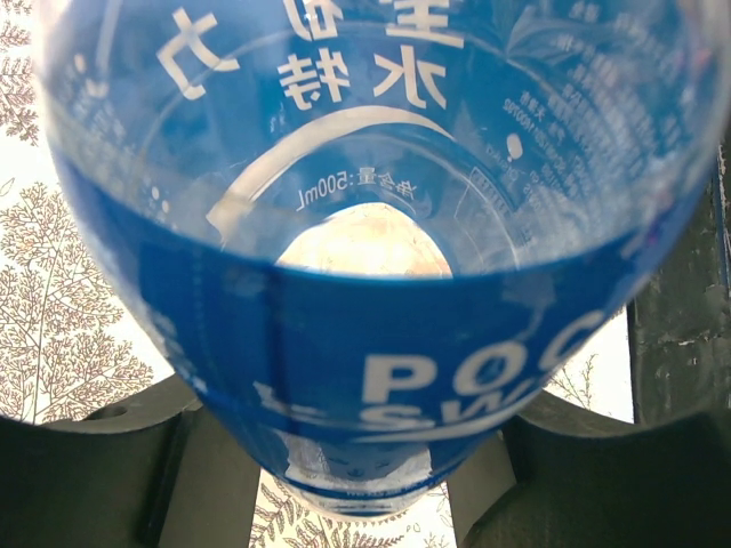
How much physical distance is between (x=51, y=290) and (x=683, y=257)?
33.5 centimetres

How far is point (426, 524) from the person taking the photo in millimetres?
223

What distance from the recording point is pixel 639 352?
0.254 meters

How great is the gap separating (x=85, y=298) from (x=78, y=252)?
0.021 m

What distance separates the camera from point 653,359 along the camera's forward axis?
0.255 meters

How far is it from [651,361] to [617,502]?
252 millimetres

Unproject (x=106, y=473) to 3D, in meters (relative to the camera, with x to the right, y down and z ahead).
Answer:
(-0.031, 0.024, 0.054)

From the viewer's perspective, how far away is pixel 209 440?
0.086m

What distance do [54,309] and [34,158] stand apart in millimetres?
69

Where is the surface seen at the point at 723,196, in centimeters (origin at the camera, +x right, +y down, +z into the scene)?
(22.1, -4.9, 26.6)

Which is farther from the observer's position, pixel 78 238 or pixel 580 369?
pixel 580 369

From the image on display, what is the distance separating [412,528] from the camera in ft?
0.729

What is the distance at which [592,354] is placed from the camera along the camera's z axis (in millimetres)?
244

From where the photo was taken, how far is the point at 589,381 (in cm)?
24.3

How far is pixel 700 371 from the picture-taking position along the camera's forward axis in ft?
0.852

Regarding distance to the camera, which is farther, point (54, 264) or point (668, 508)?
point (54, 264)

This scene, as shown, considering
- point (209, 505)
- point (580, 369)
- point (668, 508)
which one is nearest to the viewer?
point (668, 508)

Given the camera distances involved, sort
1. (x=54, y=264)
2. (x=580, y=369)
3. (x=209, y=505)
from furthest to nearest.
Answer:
(x=580, y=369)
(x=54, y=264)
(x=209, y=505)

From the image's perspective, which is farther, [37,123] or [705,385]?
[705,385]

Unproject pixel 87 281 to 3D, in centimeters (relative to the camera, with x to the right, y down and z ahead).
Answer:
(-12.1, 0.1, 20.0)

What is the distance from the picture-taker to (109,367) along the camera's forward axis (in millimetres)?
200

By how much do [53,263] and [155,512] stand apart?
17.0 centimetres

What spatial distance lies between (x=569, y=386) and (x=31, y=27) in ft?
1.037
